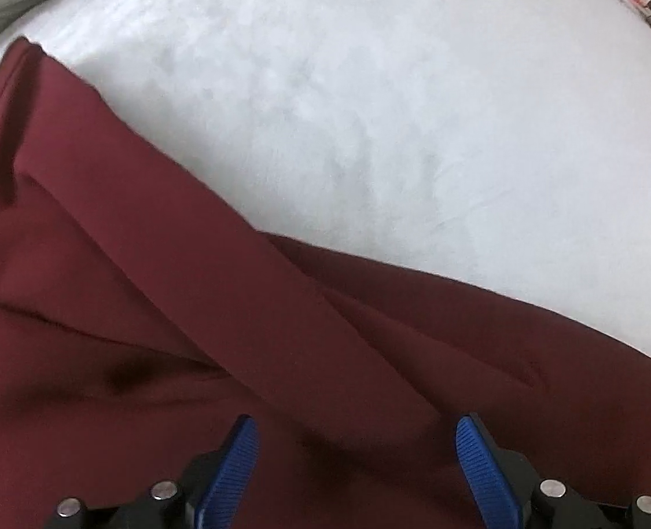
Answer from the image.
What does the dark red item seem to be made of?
It seems to be made of a soft woven or knitted fabric.
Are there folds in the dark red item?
Yes, there are.
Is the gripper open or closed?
The gripper is open, with a wide gap between its fingers.
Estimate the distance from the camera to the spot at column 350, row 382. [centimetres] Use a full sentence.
The camera is 13.8 centimetres from the spot at column 350, row 382.
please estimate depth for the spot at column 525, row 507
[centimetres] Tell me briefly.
Its depth is about 5.8 centimetres.
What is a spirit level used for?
It is used to check whether a surface is perfectly horizontal or vertical.
